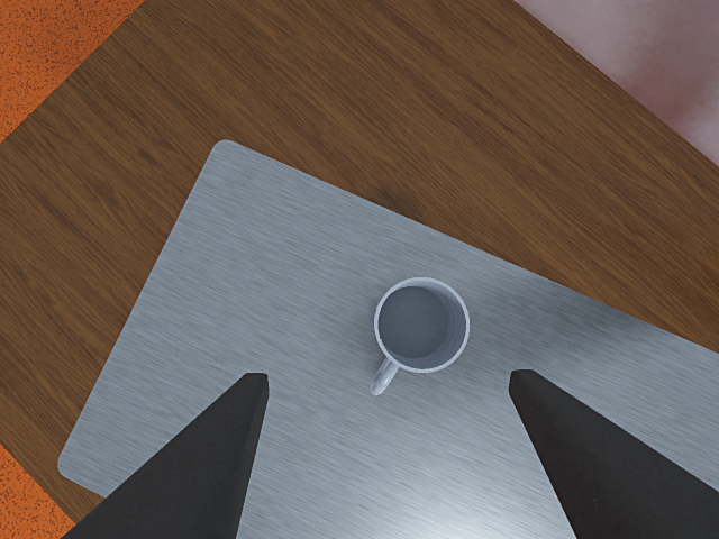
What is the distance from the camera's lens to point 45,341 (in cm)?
46.0

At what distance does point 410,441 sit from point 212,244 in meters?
0.296

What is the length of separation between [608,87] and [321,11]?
33.1 cm

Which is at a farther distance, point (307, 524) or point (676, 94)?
point (676, 94)

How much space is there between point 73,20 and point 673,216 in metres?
1.637

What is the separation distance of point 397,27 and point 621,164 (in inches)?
11.44

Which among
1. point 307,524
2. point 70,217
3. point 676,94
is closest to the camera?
point 307,524

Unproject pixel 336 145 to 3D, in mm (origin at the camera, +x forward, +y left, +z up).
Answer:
(473, 25, 137)

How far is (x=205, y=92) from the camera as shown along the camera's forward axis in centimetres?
48.3

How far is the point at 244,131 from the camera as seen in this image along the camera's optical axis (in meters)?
0.477

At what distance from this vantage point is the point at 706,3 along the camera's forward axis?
485mm

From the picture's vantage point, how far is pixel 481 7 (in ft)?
1.589

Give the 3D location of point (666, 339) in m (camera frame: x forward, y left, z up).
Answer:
(0.443, -0.318, -0.073)

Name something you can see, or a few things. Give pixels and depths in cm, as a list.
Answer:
- mug (419, 328): 44.7 cm

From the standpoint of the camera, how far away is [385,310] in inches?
17.70

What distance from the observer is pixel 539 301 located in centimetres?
45.0

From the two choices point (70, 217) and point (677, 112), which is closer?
point (70, 217)

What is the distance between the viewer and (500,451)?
1.432ft
